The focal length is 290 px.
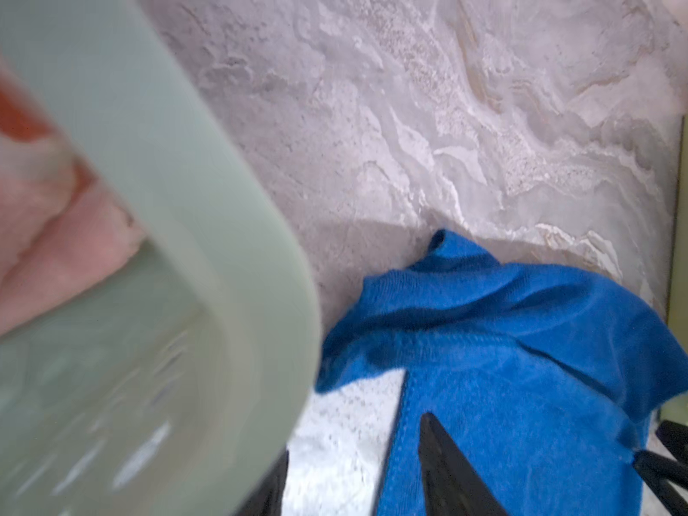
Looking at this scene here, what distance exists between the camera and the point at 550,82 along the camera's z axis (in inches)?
6.88

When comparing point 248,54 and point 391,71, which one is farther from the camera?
point 391,71

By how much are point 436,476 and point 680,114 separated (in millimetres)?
359

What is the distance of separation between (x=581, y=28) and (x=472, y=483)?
0.834 ft

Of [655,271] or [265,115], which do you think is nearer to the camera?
[265,115]

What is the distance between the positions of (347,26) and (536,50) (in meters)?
0.123

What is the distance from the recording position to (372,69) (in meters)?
0.128

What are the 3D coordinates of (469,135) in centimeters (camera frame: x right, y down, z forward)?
(6.6, -6.0, 15.1)

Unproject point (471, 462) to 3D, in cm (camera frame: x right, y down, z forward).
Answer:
(7.2, 10.8, 15.8)

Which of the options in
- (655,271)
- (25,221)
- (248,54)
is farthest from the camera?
(655,271)

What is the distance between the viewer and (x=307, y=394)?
0.395 ft

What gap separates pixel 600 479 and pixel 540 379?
0.136 meters

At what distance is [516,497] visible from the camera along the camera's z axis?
0.175 metres

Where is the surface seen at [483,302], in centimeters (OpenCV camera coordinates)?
(6.9, 2.1, 14.0)

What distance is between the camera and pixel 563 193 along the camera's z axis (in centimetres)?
18.3

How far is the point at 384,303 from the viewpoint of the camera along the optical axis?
0.119m

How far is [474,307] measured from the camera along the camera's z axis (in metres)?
0.138

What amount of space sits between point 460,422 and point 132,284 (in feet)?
0.536

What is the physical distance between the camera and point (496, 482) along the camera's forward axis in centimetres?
16.7

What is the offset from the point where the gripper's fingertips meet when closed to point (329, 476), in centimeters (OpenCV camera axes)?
(-0.8, 3.7, 3.3)

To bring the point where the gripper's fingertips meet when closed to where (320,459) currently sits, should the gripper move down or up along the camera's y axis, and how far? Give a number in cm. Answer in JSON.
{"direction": "down", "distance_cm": 2.8}

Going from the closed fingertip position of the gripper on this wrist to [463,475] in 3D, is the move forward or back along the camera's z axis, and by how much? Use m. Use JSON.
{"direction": "back", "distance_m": 0.028}

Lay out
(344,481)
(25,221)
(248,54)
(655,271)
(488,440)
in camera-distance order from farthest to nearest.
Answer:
1. (655,271)
2. (488,440)
3. (344,481)
4. (248,54)
5. (25,221)

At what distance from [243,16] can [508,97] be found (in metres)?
0.139

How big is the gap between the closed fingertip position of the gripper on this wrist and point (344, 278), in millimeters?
55

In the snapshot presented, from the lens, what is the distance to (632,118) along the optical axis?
21.4 centimetres
